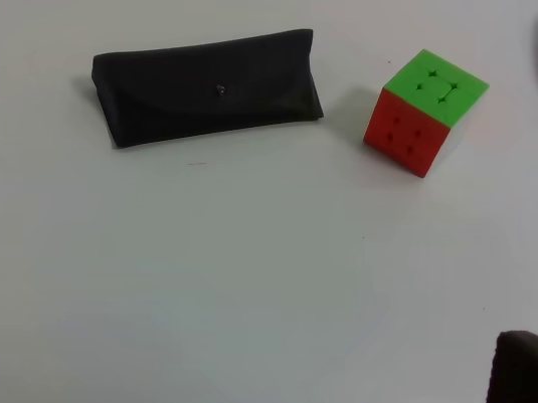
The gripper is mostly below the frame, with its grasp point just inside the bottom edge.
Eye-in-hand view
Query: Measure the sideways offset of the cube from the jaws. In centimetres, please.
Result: right by 14
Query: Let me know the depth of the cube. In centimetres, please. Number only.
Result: 41
